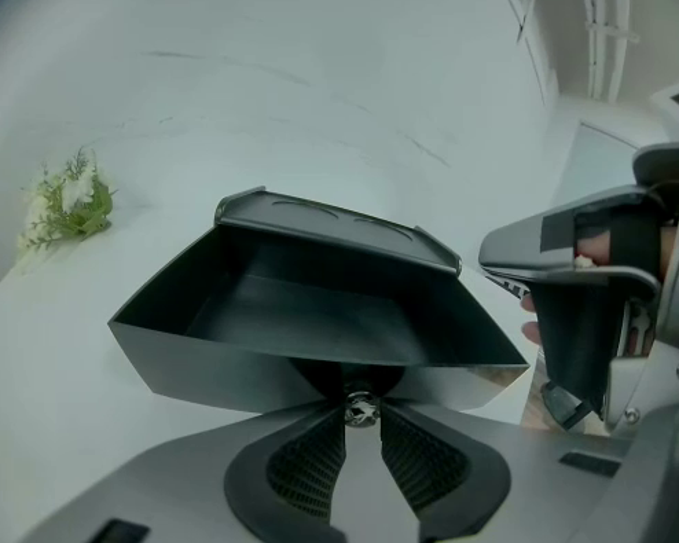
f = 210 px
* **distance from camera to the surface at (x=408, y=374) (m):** 0.101
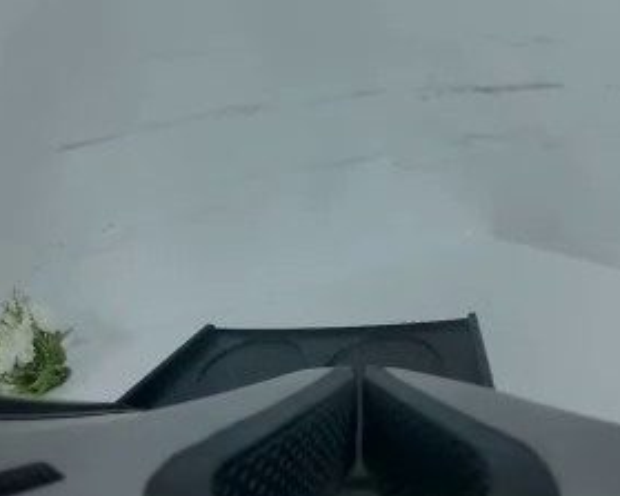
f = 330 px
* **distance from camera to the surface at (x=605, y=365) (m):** 0.226
